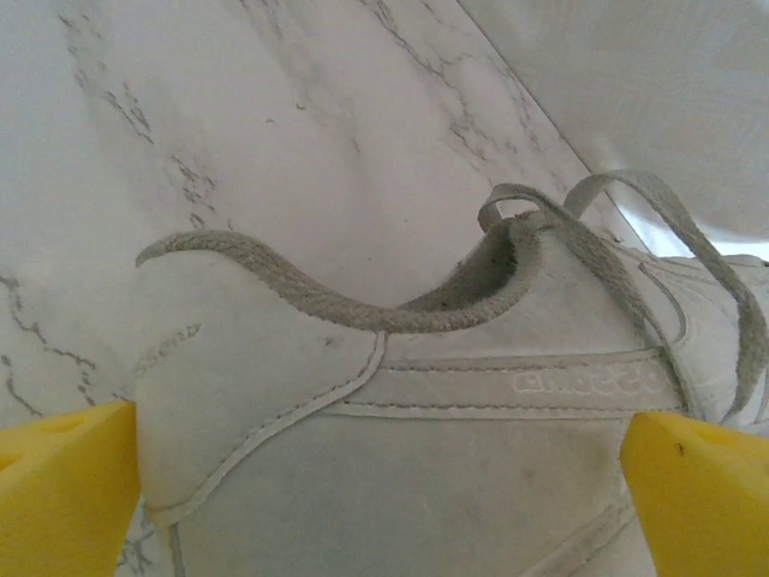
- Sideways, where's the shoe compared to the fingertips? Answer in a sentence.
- The left-right offset of the shoe with respect to the end effector is 1.0 centimeters to the left.
